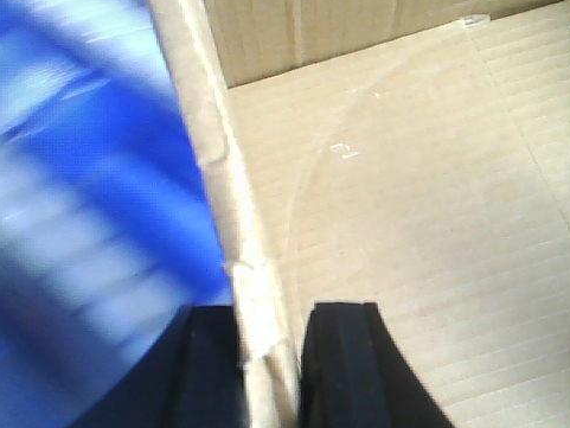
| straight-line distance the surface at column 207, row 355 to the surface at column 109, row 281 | 295 millimeters |
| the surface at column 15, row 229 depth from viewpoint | 388 millimeters |
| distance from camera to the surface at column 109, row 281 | 371 millimeters |
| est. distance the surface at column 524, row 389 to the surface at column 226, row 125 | 224 millimeters |
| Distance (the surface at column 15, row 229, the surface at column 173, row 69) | 325 millimeters |
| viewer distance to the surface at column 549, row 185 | 298 millimeters |
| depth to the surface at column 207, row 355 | 94 millimeters |
